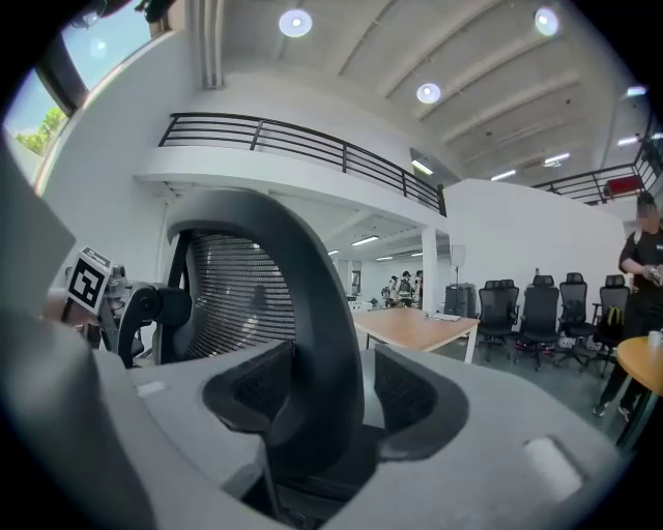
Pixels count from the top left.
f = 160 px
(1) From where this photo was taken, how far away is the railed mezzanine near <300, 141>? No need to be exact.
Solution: 2.14 meters
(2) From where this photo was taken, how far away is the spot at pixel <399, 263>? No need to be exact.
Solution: 7.09 meters
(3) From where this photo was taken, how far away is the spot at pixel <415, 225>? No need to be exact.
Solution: 3.07 meters
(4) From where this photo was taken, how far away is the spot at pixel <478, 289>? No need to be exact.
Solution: 2.76 meters
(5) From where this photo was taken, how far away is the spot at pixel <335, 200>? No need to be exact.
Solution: 2.29 meters
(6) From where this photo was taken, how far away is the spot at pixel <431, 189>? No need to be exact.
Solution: 3.57 meters
